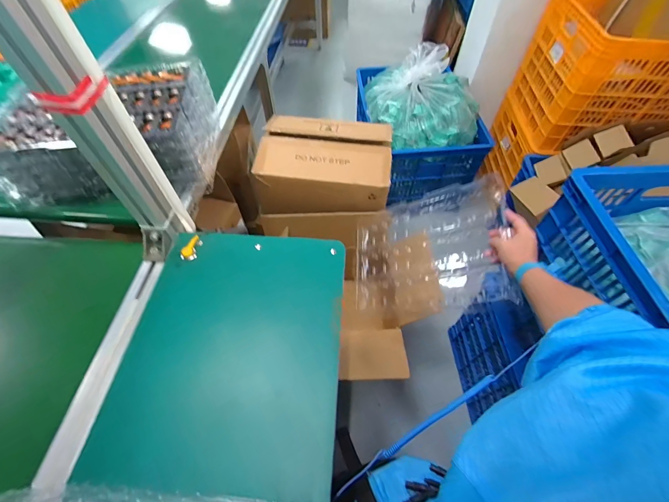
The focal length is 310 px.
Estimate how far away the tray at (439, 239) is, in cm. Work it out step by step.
Endpoints: (356, 268), (500, 268)
Physical span ≈ 34.9 cm
Span in the image = 500 - 356 = 144 px
Distance from the camera = focal length × physical span / span in the image = 310 × 34.9 / 144 = 75.1 cm
